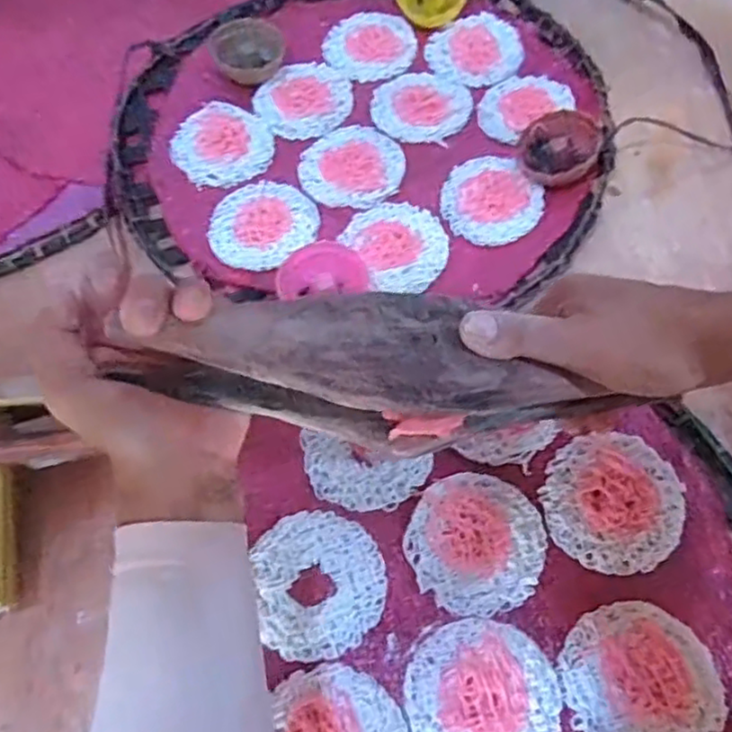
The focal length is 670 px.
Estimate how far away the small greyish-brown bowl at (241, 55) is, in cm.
56.5
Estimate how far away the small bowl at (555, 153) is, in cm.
50.4
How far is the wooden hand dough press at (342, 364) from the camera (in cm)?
31.4
